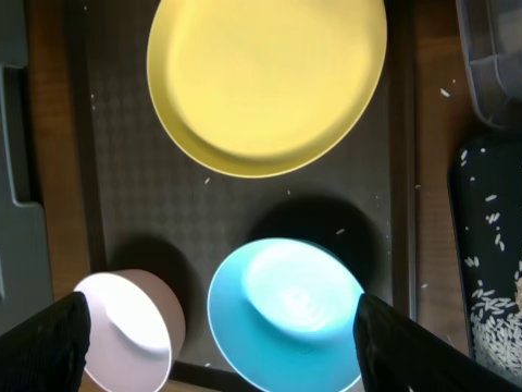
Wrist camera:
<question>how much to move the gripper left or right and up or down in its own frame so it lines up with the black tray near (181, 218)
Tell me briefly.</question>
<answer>Go 3.5 cm to the left and 8.5 cm down.</answer>
